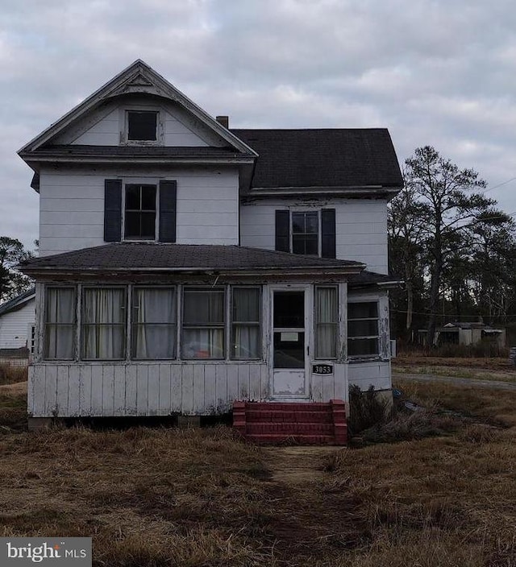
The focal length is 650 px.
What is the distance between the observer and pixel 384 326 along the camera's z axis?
596 inches

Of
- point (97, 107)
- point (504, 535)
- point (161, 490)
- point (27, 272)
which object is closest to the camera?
point (504, 535)

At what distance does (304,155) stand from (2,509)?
13053 mm

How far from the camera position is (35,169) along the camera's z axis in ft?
48.8

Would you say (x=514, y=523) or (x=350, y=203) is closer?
(x=514, y=523)

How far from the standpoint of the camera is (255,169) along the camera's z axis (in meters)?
17.2

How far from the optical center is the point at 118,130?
583 inches

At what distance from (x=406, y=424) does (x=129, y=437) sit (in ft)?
16.8

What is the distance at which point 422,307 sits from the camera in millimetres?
56281

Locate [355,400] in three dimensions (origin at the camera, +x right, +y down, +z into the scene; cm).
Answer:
(206, 249, 1382)

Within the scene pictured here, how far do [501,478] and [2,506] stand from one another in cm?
605

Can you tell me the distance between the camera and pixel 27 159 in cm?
1433

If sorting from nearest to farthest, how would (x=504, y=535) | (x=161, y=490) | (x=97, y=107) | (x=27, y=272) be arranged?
(x=504, y=535)
(x=161, y=490)
(x=27, y=272)
(x=97, y=107)

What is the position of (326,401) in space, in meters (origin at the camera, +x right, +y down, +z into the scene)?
(1.32, 2.28, 12.61)

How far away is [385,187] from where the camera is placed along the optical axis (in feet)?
54.3

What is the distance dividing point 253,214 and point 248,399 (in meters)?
5.79

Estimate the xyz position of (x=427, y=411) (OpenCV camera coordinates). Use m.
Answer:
(3.76, 2.85, 14.46)

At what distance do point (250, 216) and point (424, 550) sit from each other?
12.1m

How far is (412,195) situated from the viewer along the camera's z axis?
48.7 m

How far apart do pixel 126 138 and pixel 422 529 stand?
1121cm

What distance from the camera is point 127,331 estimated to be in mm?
12742

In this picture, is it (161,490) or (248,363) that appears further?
(248,363)

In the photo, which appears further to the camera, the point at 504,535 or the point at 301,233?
the point at 301,233
